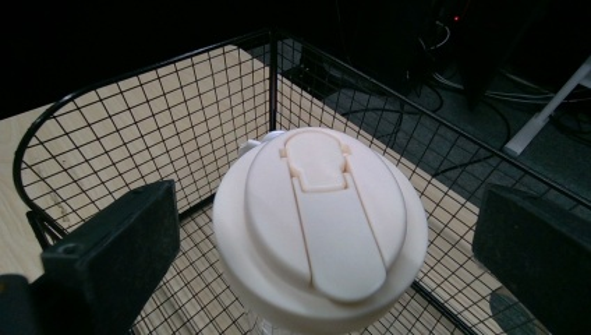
Q1. Range to the point at [364, 214]? Answer in a sentence.
A1. The picture puts the point at [364, 214] at a depth of 0.104m.

Q2. Range to the point at [520, 265]? Answer in a sentence.
A2. The picture puts the point at [520, 265] at a depth of 0.073m.

Q3. Range to the bottle near [321, 224]? Answer in a sentence.
A3. The picture puts the bottle near [321, 224] at a depth of 0.101m.

Q4. Range to the point at [439, 221]? Answer in a sentence.
A4. The picture puts the point at [439, 221] at a depth of 0.320m.

Q5. Range to the point at [377, 285]? Answer in a sentence.
A5. The picture puts the point at [377, 285] at a depth of 0.090m.

Q6. Range to the point at [441, 55]? Answer in a sentence.
A6. The picture puts the point at [441, 55] at a depth of 1.687m.

Q7. How far apart are the point at [377, 285] and the bottle near [321, 224] in real space, point to point? Answer in a sentence.
A7. Going straight from the point at [377, 285] to the bottle near [321, 224] covers 0.025m.

Q8. What distance separates the point at [489, 221] from the camera? Answer in a sentence.
A8. In this image, the depth of the point at [489, 221] is roughly 0.082m.

